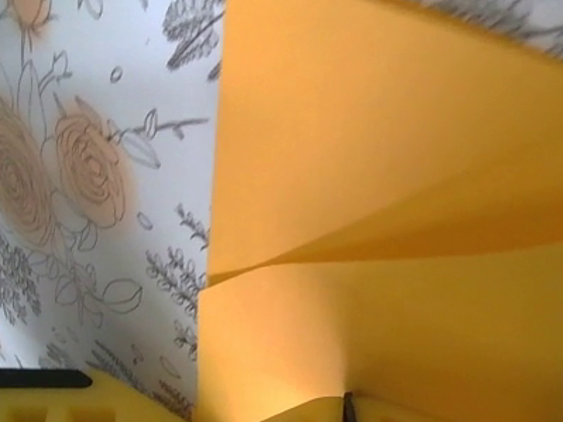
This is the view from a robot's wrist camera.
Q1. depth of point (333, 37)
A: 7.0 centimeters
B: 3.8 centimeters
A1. A

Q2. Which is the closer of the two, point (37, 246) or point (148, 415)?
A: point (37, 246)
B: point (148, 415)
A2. B

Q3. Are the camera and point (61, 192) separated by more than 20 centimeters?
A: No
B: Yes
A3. A

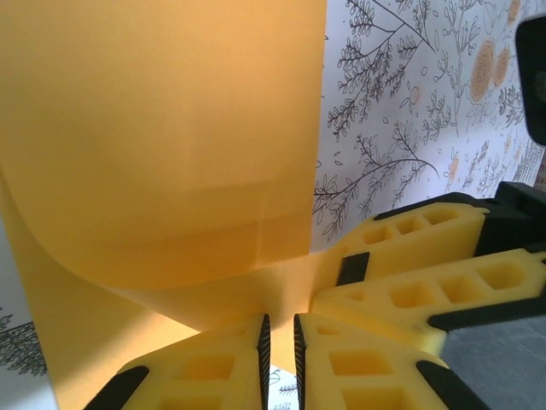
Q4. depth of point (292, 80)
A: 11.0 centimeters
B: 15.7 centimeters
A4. A

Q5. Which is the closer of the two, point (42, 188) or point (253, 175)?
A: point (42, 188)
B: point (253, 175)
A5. A

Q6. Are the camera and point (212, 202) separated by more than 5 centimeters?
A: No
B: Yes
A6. B

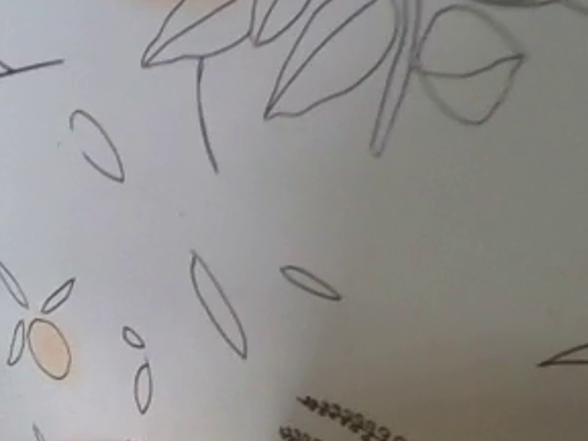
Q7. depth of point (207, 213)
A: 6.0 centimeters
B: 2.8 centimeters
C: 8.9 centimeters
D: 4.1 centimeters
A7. C

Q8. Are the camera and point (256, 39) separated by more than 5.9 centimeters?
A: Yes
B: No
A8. A

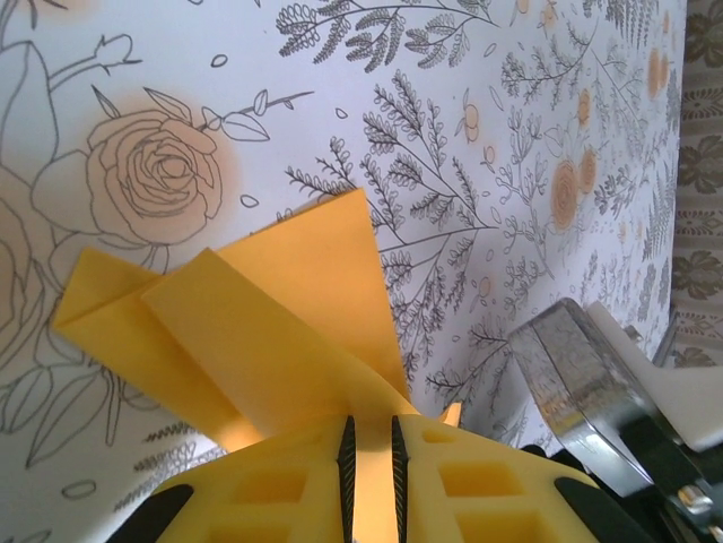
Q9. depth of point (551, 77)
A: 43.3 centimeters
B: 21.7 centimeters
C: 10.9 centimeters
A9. B

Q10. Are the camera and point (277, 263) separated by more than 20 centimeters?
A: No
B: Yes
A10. A

